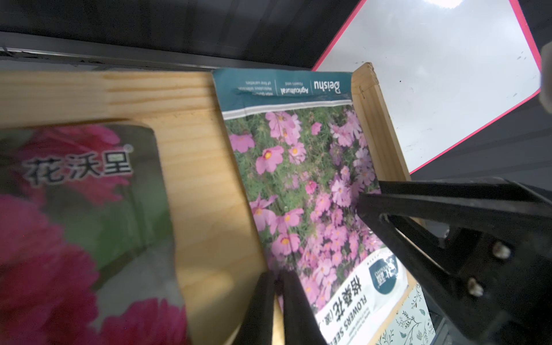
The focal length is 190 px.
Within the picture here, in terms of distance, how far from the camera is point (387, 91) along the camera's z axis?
31.3 cm

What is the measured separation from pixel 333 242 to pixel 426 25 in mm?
304

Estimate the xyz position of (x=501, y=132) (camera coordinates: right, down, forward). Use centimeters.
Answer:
(48.8, -8.0, 41.8)

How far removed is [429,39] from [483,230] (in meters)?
0.28

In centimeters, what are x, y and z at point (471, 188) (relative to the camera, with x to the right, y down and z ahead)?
(12.3, 1.0, 12.2)

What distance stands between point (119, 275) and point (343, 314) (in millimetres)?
113

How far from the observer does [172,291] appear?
0.245ft

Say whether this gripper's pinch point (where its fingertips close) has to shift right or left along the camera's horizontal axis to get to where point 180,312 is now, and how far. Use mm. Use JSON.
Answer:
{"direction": "left", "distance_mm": 37}

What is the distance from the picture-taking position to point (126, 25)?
26.9 cm

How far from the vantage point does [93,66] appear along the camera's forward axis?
25.3cm

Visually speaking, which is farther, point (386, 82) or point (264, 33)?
point (264, 33)

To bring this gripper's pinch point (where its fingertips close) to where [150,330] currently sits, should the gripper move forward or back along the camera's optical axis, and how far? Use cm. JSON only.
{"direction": "back", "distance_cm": 2.7}

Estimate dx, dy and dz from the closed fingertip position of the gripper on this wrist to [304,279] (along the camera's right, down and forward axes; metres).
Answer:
(0.015, 0.003, 0.007)

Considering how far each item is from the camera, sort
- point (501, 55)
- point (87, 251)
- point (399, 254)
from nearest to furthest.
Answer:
1. point (87, 251)
2. point (399, 254)
3. point (501, 55)

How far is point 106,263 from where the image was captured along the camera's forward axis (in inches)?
2.56

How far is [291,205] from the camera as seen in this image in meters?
0.11

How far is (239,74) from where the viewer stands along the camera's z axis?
0.10m

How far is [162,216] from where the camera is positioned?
0.256 ft

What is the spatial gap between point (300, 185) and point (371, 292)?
3.39 inches

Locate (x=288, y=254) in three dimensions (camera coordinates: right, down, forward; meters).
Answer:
(0.007, 0.040, 0.101)

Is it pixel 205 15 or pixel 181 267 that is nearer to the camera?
pixel 181 267

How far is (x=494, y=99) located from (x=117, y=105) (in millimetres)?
511

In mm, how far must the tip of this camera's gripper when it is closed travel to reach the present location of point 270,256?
11

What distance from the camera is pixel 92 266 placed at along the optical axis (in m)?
0.06

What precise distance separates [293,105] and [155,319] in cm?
11.2

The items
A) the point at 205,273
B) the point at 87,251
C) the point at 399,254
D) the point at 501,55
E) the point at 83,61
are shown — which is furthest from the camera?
the point at 501,55

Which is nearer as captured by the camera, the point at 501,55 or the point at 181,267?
the point at 181,267
